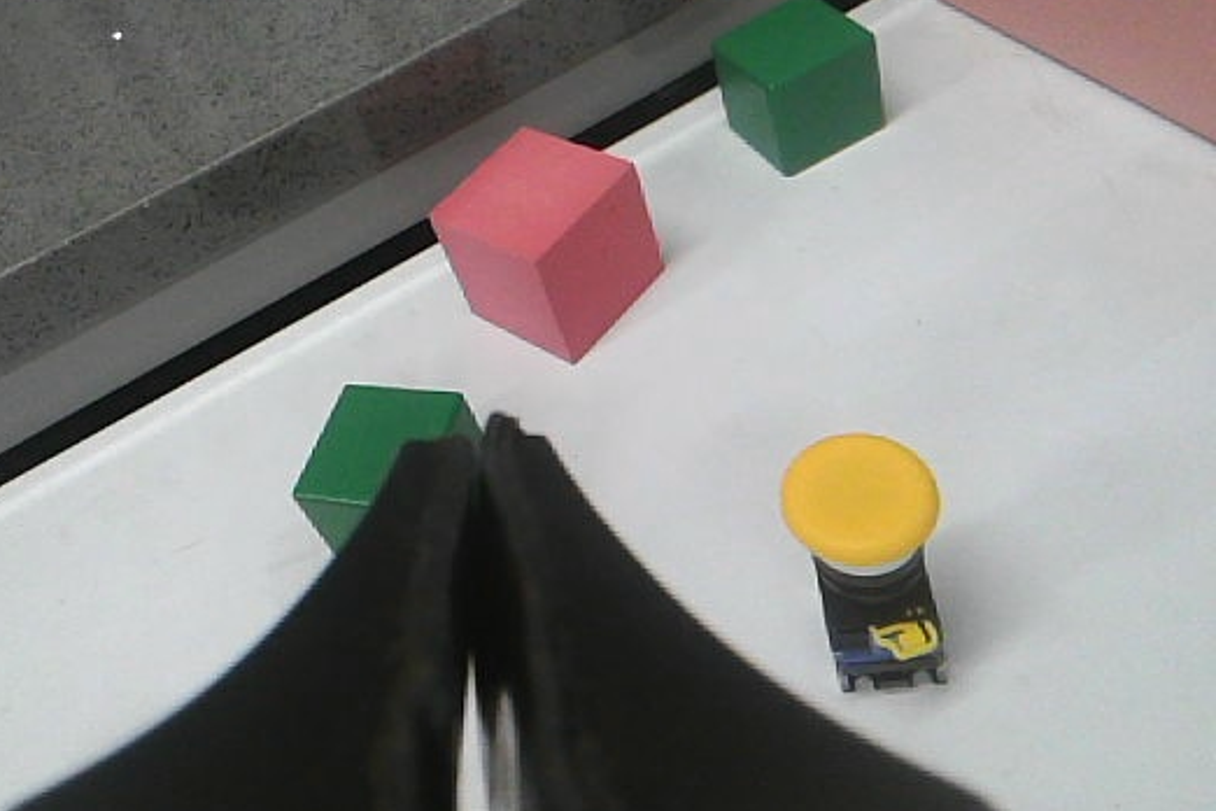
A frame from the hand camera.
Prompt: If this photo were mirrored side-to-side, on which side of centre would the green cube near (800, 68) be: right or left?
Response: left

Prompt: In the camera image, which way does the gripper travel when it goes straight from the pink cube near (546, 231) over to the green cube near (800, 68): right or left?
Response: right

